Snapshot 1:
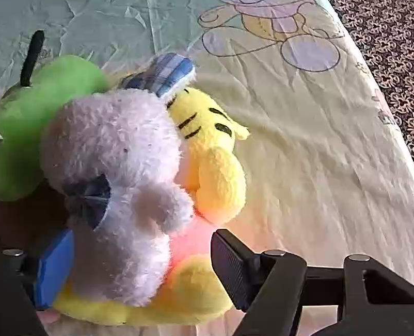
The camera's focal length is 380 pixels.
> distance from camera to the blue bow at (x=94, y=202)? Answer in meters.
0.179 m
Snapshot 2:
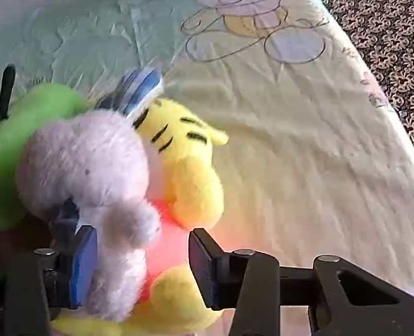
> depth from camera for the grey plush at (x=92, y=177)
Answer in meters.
0.179 m
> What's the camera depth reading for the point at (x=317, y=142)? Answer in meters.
0.306 m
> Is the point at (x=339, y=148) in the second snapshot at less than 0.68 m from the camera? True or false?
true
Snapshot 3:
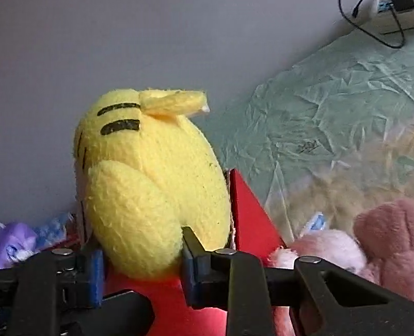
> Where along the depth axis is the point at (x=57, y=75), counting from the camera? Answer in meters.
0.658 m
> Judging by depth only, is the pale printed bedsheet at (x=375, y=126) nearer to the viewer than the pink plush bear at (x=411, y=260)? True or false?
false
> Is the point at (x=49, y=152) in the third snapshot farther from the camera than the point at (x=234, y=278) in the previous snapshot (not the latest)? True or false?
true
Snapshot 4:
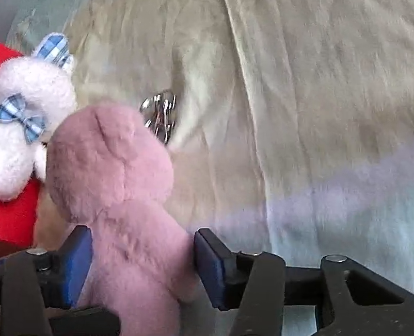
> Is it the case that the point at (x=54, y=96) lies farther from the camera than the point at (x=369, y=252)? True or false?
true
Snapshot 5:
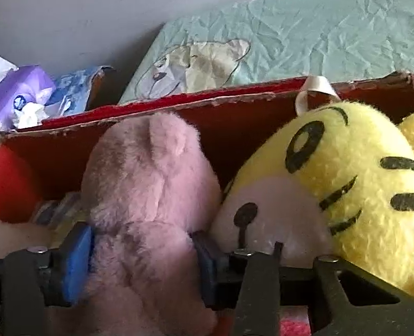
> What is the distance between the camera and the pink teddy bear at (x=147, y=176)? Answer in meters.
0.127 m
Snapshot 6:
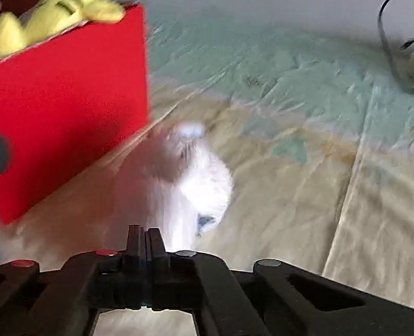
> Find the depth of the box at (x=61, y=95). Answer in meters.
0.266 m
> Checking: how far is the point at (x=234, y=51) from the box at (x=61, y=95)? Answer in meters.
0.357 m
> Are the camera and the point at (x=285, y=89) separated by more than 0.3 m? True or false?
true
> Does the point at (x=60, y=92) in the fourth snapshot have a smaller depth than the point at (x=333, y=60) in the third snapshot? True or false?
true
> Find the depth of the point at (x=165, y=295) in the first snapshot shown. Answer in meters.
0.193 m
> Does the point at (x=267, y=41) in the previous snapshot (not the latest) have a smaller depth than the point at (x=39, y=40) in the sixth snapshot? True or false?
false
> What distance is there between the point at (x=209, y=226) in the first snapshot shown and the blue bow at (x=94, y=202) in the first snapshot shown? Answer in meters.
0.075 m
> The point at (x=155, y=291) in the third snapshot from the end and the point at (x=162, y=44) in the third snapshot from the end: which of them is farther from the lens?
the point at (x=162, y=44) in the third snapshot from the end
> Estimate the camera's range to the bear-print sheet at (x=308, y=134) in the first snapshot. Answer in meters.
0.327 m
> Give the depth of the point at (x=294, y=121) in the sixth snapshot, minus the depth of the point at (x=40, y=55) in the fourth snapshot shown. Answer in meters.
0.098 m
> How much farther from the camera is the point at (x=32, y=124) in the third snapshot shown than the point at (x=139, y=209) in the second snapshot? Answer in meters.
0.536 m
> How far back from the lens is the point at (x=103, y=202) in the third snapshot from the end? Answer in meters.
0.137 m
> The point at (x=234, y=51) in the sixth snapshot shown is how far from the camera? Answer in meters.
0.566 m
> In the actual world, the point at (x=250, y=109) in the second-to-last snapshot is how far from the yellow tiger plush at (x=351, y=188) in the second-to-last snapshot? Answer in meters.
0.090 m
